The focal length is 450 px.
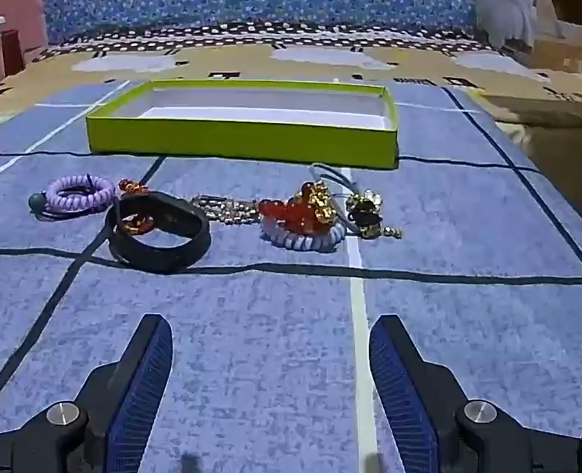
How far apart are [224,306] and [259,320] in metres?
0.020

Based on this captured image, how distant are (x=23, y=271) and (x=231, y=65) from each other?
90.6 cm

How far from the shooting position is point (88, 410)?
7.6cm

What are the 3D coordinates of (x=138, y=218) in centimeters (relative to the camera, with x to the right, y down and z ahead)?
(-9.9, -1.1, 27.9)

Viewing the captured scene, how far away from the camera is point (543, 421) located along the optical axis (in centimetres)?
15.4

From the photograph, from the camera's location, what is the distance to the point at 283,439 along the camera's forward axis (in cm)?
15.4

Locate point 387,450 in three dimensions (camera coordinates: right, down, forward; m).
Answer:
(0.036, 0.079, 0.150)

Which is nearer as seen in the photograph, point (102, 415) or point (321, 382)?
point (102, 415)

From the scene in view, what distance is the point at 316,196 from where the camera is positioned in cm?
25.5

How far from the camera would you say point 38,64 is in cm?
117.7

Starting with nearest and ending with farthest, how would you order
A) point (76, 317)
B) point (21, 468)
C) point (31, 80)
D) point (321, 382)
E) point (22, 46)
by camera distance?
point (21, 468), point (321, 382), point (76, 317), point (31, 80), point (22, 46)

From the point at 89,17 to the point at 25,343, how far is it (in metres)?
1.654

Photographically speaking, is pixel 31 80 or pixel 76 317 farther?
pixel 31 80

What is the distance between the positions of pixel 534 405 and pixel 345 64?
1038 millimetres

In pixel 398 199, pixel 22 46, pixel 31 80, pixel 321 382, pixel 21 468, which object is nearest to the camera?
pixel 21 468

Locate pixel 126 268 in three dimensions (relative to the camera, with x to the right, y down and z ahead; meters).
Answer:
(-0.091, 0.019, 0.238)

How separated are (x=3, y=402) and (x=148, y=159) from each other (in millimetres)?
261

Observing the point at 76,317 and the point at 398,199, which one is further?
the point at 398,199

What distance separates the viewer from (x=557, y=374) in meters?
0.174

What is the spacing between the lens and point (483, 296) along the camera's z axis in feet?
0.737

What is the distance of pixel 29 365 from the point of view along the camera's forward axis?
17.2 cm

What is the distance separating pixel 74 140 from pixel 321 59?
835 mm

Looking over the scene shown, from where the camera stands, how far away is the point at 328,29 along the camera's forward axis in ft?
4.826
